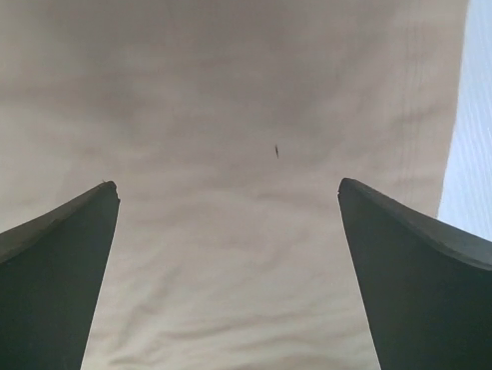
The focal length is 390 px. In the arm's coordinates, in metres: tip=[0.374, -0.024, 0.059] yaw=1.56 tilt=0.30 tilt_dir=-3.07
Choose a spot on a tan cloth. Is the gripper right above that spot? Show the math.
Tan cloth: at (146, 44)
Spot straight below the gripper: (232, 130)
Offset right in the picture: about -0.036 m
Offset up in the picture: about 0.043 m
Picture right, in the arm's axes = (cos(yaw), sin(yaw)) = (cos(1.56), sin(1.56)) = (0.011, 1.000)
Picture up, in the arm's axes = (-sin(yaw), cos(yaw)) = (-1.000, 0.011)
Move = offset right * picture right + offset up * picture up = -0.036 * (0.011, 1.000) + 0.043 * (-1.000, 0.011) = (-0.043, -0.036) m
New position = tip + move = (0.374, -0.024) + (-0.043, -0.036) = (0.331, -0.060) m
Length of the move = sqrt((-0.043)^2 + (-0.036)^2) = 0.056 m
Lined up (within 0.02 m)? 0.056 >= 0.02, so no
